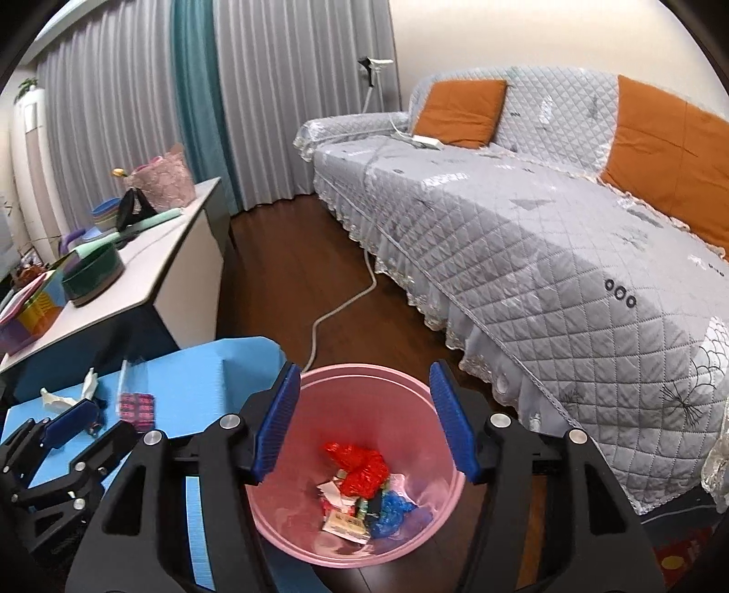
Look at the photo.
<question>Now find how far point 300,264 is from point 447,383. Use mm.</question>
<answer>1162</answer>
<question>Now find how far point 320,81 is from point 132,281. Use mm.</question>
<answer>2077</answer>
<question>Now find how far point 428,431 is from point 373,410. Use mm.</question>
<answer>94</answer>
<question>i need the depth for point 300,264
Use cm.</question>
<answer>120.2</answer>
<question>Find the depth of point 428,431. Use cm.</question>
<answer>32.5</answer>
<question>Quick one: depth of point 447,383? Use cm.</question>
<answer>9.7</answer>
